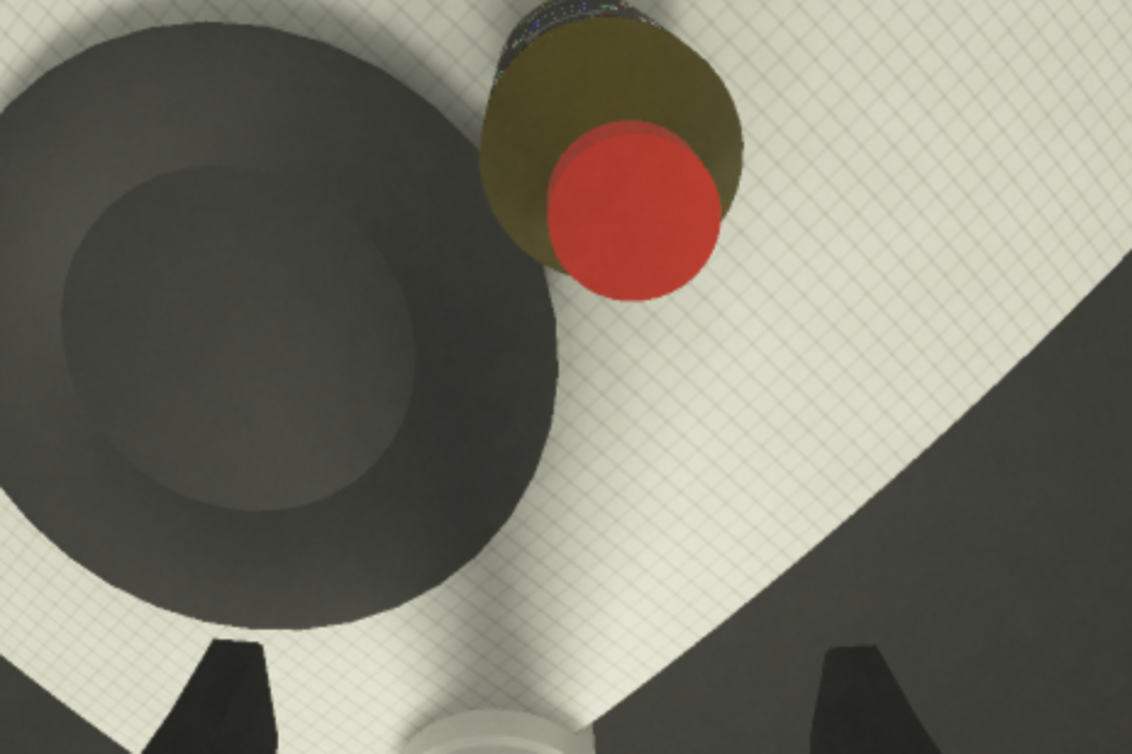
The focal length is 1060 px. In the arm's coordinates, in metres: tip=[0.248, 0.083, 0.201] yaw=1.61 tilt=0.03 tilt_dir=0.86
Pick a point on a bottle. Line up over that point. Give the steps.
Bottle: at (616, 174)
Spot straight below the gripper: (535, 192)
Offset right in the picture ≈ 0.013 m
Offset up in the picture ≈ 0.047 m
Picture right, in the arm's axes = (cos(yaw), sin(yaw)) = (cos(1.61), sin(1.61)) = (-0.039, 0.999)
Picture up, in the arm's axes = (-sin(yaw), cos(yaw)) = (-0.999, -0.039)
Move = offset right · picture right + offset up · picture up = 0.013 · (-0.039, 0.999) + 0.047 · (-0.999, -0.039) = (-0.047, 0.011) m
New position = tip + move = (0.248, 0.083) + (-0.047, 0.011) = (0.201, 0.094) m
Distance to move = √((-0.047)² + 0.011²) = 0.048 m
Lined up before the move (within 0.02 m)? 0.048 ≥ 0.02, so no
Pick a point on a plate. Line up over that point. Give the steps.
Plate: at (245, 328)
Spot straight below the gripper: (535, 192)
Offset right in the picture ≈ -0.103 m
Offset up in the picture ≈ -0.049 m
Picture right, in the arm's axes = (cos(yaw), sin(yaw)) = (cos(1.61), sin(1.61)) = (-0.039, 0.999)
Picture up, in the arm's axes = (-sin(yaw), cos(yaw)) = (-0.999, -0.039)
Move = offset right · picture right + offset up · picture up = -0.103 · (-0.039, 0.999) + (-0.049) · (-0.999, -0.039) = (0.053, -0.101) m
New position = tip + move = (0.248, 0.083) + (0.053, -0.101) = (0.301, -0.018) m
Distance to move = √(0.053² + (-0.101)²) = 0.114 m
Lined up before the move (within 0.02 m)? 0.114 ≥ 0.02, so no
